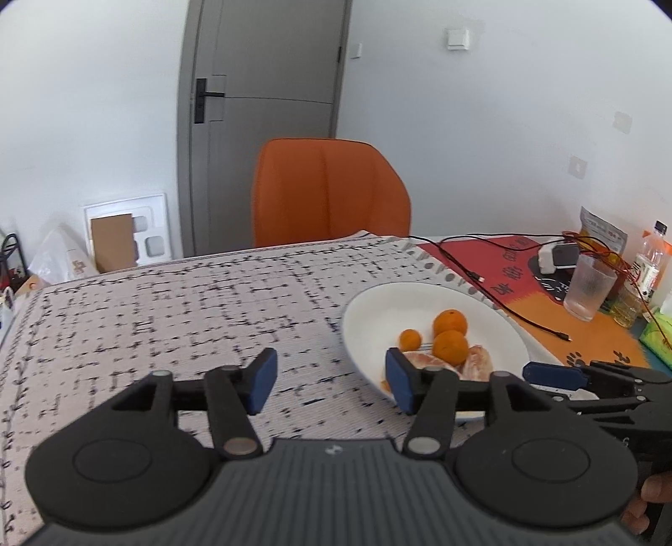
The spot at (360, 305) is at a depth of 0.335m.
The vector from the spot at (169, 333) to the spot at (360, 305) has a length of 0.210m.
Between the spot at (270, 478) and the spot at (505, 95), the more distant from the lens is the spot at (505, 95).
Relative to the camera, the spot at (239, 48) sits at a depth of 1.188m.
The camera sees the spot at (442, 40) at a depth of 0.882m.
